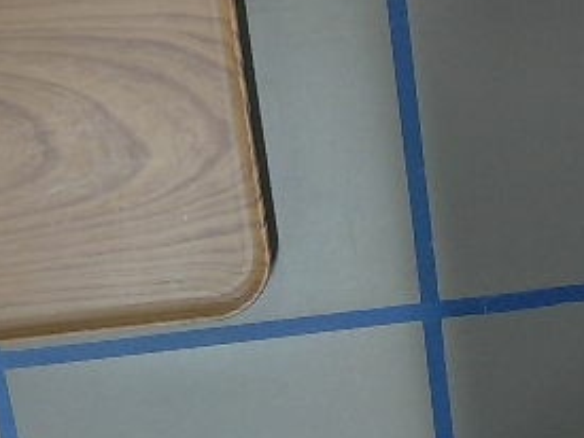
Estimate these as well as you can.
From the viewpoint of this photo, pixel (173,354) is 22 inches away.
Going straight from pixel (66,251) to pixel (266,360) covers 5 inches.
Pixel (557,107) has a depth from the camera of 20 inches.
Seen from the camera, pixel (266,360) lies at a depth of 22 inches.
